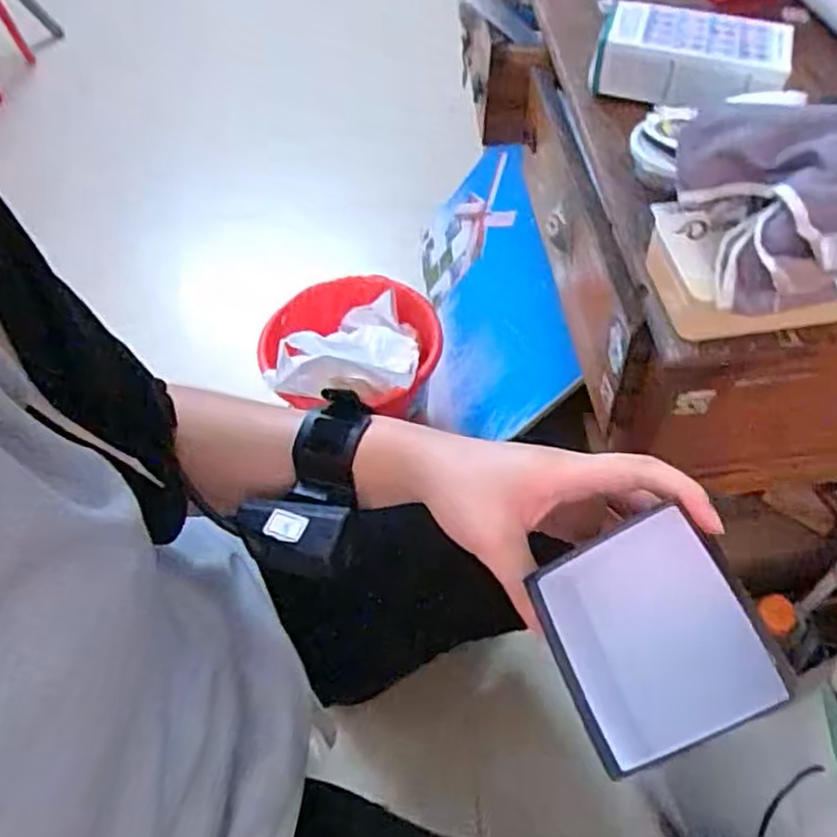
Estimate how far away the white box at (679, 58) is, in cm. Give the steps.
Edges: (595, 46), (790, 75)
Real span ≈ 15.9 cm
Span in pixels = √((790 − 595)² + (75 − 46)²) = 197 px
Focal length ≈ 700 px
Distance = focal length × real span ÷ span in pixels = 700 × 15.9 ÷ 197 = 56.5 cm
